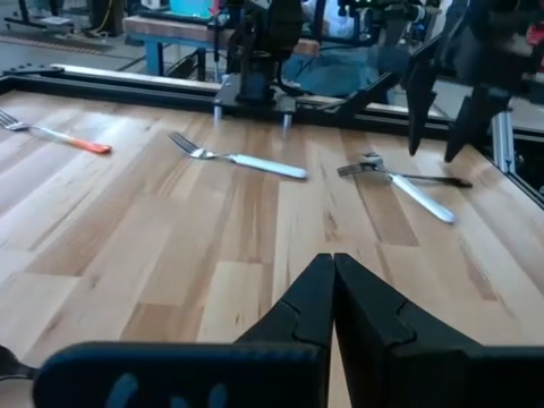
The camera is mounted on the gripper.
Would nudging the white handle located at [425, 200] a little to the right in the camera's view make the gap between the white handle located at [425, 200] and the gripper larger or smaller?
Answer:
Larger
If this photo were rotated 90 degrees counterclockwise, would the white handle located at [425, 200] end up below or above the long handle located at [94, 147]?
Answer:
Above
